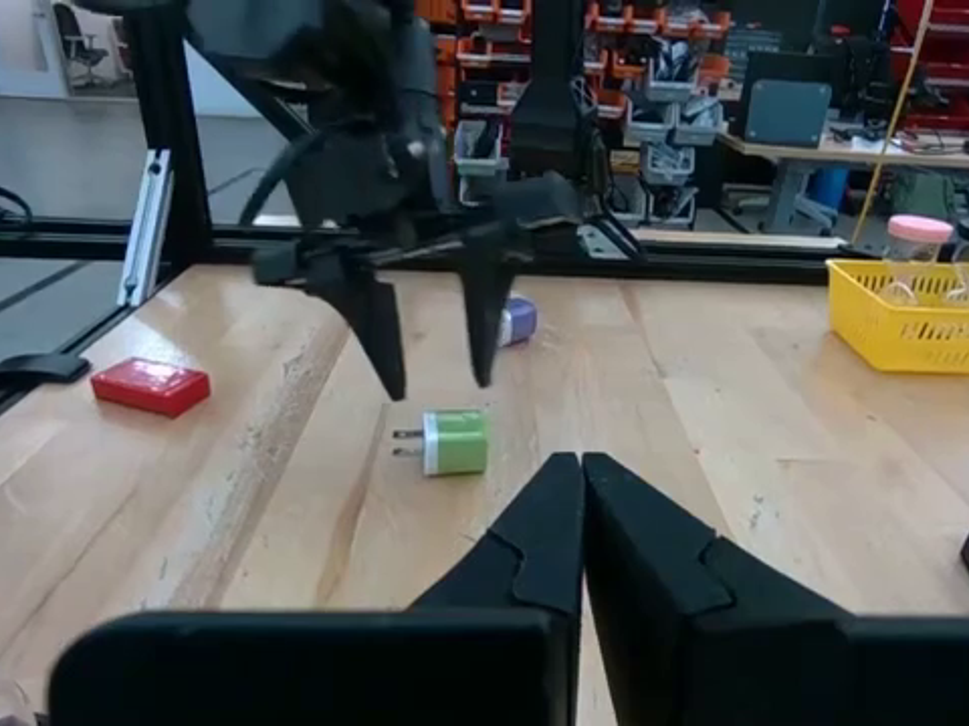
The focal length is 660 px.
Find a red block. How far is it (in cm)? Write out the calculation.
Position in the image: (154, 386)
Opposite edges: (96, 374), (205, 398)
Apparent size = √((205 - 96)² + (398 - 374)²) = 112 px
Physical size ≈ 6.9 cm
Distance = focal length × physical size / apparent size = 660 × 6.9 / 112 = 40.7 cm
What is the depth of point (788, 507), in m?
0.349
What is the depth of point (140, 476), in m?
0.347
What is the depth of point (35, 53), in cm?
442.4
